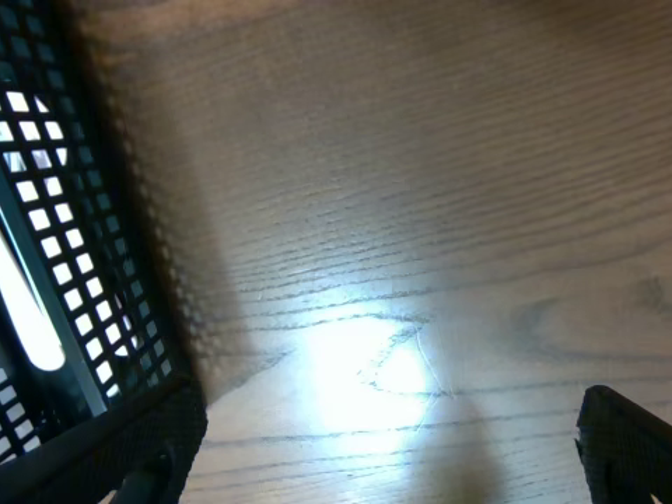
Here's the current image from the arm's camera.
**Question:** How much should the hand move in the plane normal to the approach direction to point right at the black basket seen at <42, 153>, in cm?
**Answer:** 15.1 centimeters left, 2.8 centimeters up.

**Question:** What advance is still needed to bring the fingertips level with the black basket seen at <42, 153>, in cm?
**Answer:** Around 12.3 centimeters.

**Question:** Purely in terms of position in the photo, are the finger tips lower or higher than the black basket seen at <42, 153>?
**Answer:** Lower.

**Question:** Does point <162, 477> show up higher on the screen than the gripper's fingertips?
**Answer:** No.

